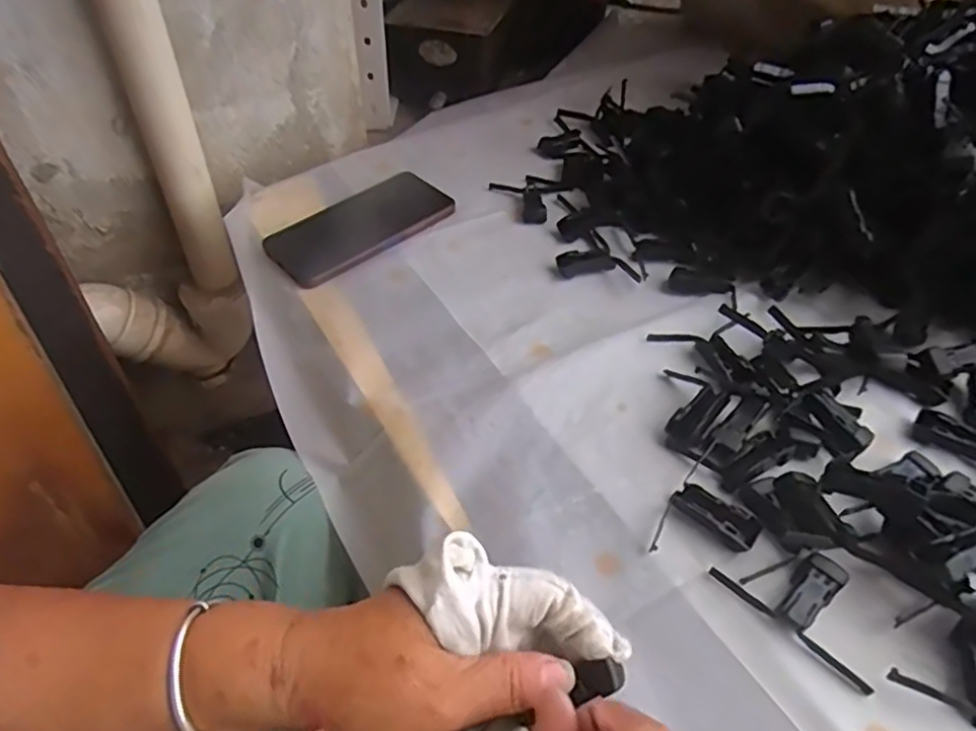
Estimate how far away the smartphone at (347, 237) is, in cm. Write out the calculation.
Edges: (279, 267), (437, 188)
Physical size across the view ≈ 16.1 cm
Size in pixels = √((437 − 279)² + (267 − 188)²) = 177 px
Focal length ≈ 650 px
Depth = focal length × physical size / size in pixels = 650 × 16.1 / 177 = 59.1 cm
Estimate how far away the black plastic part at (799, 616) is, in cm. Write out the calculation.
Edges: (711, 567), (873, 693)
Physical size across the view ≈ 10.8 cm
Size in pixels = √((873 − 711)² + (693 − 567)²) = 205 px
Depth = focal length × physical size / size in pixels = 650 × 10.8 / 205 = 34.2 cm
